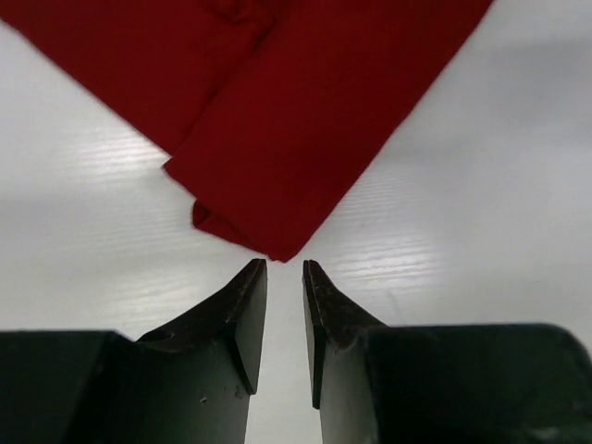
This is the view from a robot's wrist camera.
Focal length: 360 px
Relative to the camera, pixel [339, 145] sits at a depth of 0.219 m.
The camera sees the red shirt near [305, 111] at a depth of 0.212 m.
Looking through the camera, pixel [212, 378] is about 0.063 m away.
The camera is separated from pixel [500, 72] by 0.231 m.
